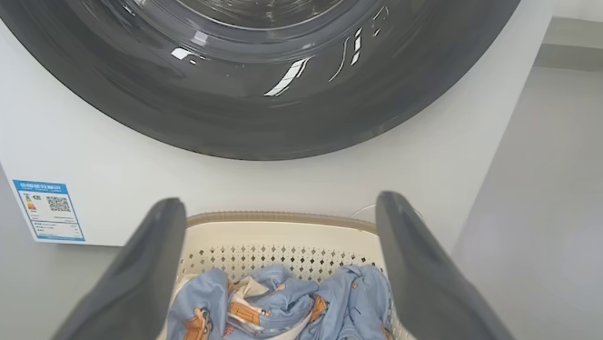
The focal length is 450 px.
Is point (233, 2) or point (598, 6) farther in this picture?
point (598, 6)

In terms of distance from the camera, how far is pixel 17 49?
1.416 feet

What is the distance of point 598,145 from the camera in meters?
0.966

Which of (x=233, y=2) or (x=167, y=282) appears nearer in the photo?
(x=167, y=282)

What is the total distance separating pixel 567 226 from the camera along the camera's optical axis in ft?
2.479

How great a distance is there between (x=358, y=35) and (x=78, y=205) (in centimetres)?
40.6

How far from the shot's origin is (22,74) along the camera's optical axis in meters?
0.449

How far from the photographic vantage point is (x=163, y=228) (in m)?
0.089

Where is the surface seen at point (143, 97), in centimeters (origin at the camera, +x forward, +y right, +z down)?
(43.5, -15.6, -7.0)

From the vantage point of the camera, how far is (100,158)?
1.698ft

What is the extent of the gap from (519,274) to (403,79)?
412 mm

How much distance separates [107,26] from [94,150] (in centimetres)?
16.2

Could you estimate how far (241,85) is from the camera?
1.422 feet

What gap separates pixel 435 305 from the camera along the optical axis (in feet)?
0.250

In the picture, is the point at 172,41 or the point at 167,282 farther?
the point at 172,41

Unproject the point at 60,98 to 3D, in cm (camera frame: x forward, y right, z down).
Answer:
(46.7, -25.7, -7.6)

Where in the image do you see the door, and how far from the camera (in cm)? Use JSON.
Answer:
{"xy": [247, 102], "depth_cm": 43.7}

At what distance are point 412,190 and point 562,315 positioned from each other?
28.8 centimetres
